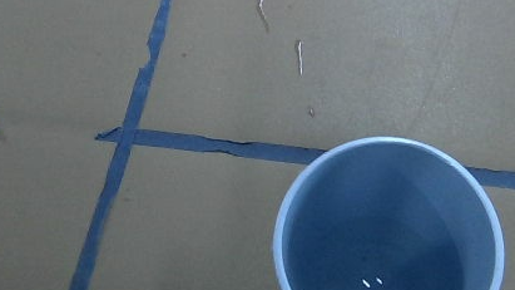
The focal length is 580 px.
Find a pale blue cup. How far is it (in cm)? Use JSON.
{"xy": [389, 246], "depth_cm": 28.7}
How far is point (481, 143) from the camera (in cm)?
32.3
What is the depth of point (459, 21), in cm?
36.0
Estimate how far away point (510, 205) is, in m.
0.307
